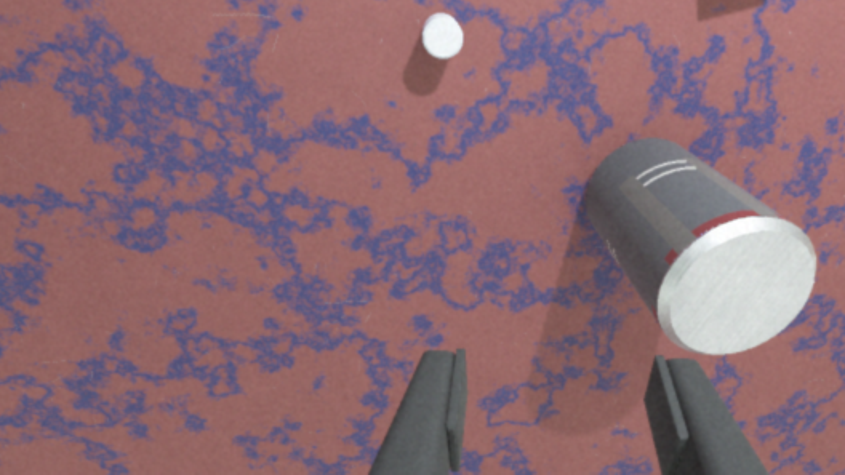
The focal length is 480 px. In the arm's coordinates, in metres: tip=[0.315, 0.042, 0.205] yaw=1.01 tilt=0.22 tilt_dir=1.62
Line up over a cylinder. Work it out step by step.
Cylinder: pixel (442, 35)
Going straight down, the gripper lands at: (471, 119)
Offset right in the image ≈ -0.016 m
Offset up in the image ≈ 0.049 m
Image right, in the arm's axes = (cos(yaw), sin(yaw)) = (cos(1.01), sin(1.01)) = (0.532, 0.847)
Image up, in the arm's axes = (-sin(yaw), cos(yaw)) = (-0.847, 0.532)
Move = offset right * image right + offset up * image up = -0.016 * (0.532, 0.847) + 0.049 * (-0.847, 0.532) = (-0.050, 0.013) m
Target = tip + move = (0.315, 0.042) + (-0.050, 0.013) = (0.265, 0.055) m
Length of the move = sqrt((-0.050)^2 + 0.013^2) = 0.052 m
Lined up before the move (within 0.02 m)? 0.052 >= 0.02, so no
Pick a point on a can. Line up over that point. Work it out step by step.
Can: pixel (700, 247)
Going straight down, the gripper lands at: (471, 119)
Offset right in the image ≈ 0.083 m
Offset up in the image ≈ -0.026 m
Image right, in the arm's axes = (cos(yaw), sin(yaw)) = (cos(1.01), sin(1.01)) = (0.532, 0.847)
Image up, in the arm's axes = (-sin(yaw), cos(yaw)) = (-0.847, 0.532)
Move = offset right * image right + offset up * image up = 0.083 * (0.532, 0.847) + (-0.026) * (-0.847, 0.532) = (0.066, 0.056) m
Target = tip + move = (0.315, 0.042) + (0.066, 0.056) = (0.381, 0.098) m
Length of the move = sqrt(0.066^2 + 0.056^2) = 0.087 m
Lined up before the move (within 0.02 m)? 0.087 >= 0.02, so no
